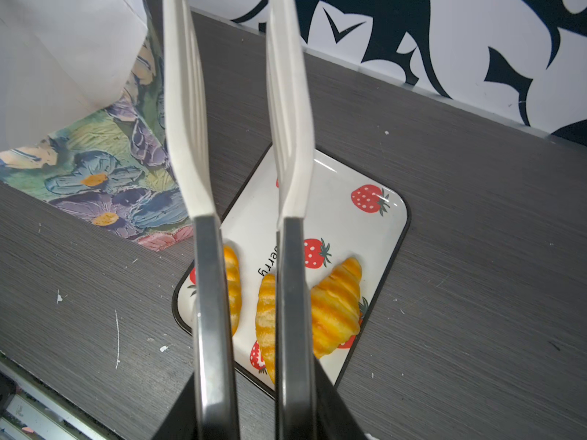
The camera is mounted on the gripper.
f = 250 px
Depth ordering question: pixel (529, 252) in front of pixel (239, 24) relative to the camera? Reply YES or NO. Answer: YES.
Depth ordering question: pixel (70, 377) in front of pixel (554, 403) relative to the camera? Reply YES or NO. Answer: YES.
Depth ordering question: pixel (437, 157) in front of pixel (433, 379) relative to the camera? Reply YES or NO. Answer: NO.
